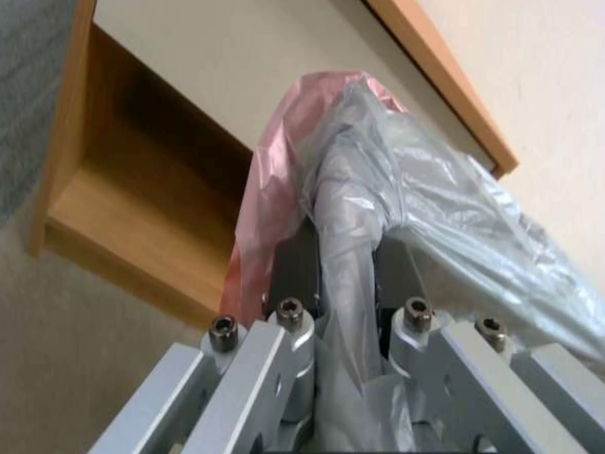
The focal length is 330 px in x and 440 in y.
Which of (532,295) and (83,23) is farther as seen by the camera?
(83,23)

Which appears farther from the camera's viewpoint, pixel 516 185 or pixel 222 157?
pixel 516 185

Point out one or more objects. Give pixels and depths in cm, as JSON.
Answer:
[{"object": "garbage bag", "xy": [420, 186], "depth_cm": 15.0}]

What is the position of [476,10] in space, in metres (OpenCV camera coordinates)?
(0.315, -0.294, 0.594)

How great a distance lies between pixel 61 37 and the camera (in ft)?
2.014

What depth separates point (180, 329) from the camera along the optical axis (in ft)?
1.647

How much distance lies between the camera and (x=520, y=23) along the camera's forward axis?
0.604 m

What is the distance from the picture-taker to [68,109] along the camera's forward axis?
31.8 centimetres

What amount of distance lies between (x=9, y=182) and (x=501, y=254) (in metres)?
0.572

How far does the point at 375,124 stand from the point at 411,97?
17.3 centimetres

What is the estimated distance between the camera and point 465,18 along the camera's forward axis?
1.974ft

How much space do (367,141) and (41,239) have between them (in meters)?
0.446

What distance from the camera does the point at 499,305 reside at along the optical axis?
143 millimetres

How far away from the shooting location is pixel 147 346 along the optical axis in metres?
0.461

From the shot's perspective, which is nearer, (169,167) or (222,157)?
(169,167)

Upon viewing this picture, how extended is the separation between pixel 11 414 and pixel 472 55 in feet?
2.624

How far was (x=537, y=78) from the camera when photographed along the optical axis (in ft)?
2.158

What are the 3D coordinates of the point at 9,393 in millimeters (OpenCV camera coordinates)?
(-310, 132, 350)
